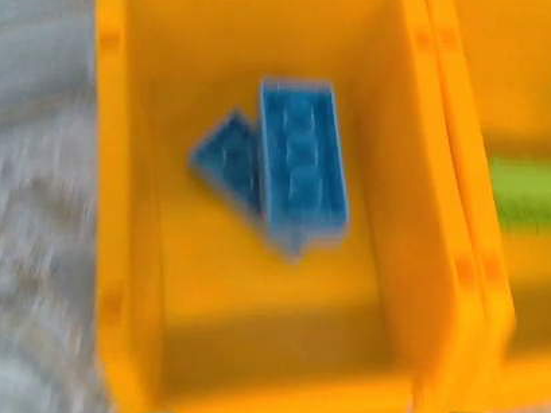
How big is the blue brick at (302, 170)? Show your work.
True span ≈ 6.4 cm
Edge pixels: (297, 83), (307, 239)
Apparent span = √((307 - 297)² + (239 - 83)²) = 156 px
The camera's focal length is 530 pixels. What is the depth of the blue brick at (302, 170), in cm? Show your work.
Distance from the camera = focal length · true span / apparent span = 530 · 6.4 / 156 = 21.7 cm
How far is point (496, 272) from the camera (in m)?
0.177
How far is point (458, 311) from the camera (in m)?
0.174
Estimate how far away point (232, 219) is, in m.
0.244
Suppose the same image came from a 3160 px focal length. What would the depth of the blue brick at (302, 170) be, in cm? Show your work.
Distance from the camera = focal length · true span / apparent span = 3160 · 6.4 / 156 = 129.6 cm
